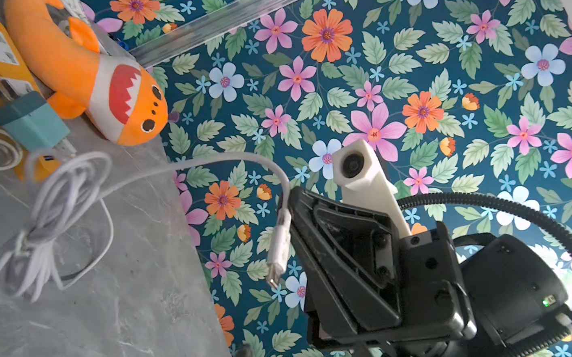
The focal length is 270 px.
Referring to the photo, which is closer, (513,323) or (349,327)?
(349,327)

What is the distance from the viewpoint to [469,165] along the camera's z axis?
1.917ft

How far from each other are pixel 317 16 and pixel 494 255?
2.096ft

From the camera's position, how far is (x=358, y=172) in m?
0.20

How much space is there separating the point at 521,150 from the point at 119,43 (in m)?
0.90

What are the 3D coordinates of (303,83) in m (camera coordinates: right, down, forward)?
(0.042, -0.207, 0.659)

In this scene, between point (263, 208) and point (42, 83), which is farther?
point (263, 208)

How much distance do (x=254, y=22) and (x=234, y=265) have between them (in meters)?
0.55

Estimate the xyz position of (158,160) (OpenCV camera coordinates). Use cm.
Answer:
(-26.0, -3.2, 59.0)

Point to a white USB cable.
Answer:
[54, 210]

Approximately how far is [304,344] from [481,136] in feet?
1.98

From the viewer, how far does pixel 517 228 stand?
558 millimetres

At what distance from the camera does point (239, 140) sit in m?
0.67

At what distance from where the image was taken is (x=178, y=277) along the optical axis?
0.50 metres

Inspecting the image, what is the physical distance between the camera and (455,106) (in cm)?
60.2

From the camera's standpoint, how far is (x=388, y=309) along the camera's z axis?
0.12 m

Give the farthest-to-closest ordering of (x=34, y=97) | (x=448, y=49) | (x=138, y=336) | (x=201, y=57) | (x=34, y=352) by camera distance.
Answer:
(x=201, y=57), (x=448, y=49), (x=138, y=336), (x=34, y=97), (x=34, y=352)

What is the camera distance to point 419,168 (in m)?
0.60
